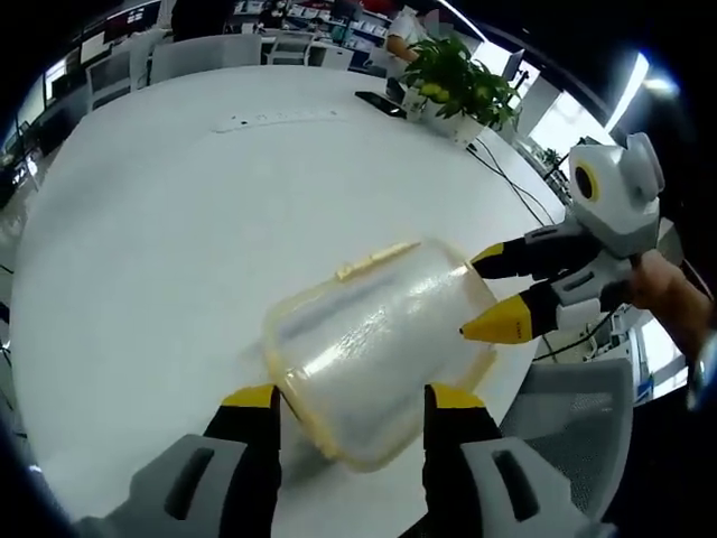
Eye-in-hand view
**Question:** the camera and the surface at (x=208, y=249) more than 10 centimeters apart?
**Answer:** Yes

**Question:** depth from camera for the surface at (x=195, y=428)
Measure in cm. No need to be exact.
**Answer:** Around 12 centimeters

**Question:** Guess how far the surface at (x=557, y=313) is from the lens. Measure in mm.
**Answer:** Around 102 millimeters

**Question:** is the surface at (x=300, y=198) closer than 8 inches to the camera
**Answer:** No

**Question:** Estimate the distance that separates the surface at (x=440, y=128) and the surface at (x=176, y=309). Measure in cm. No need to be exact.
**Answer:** Around 77 centimeters

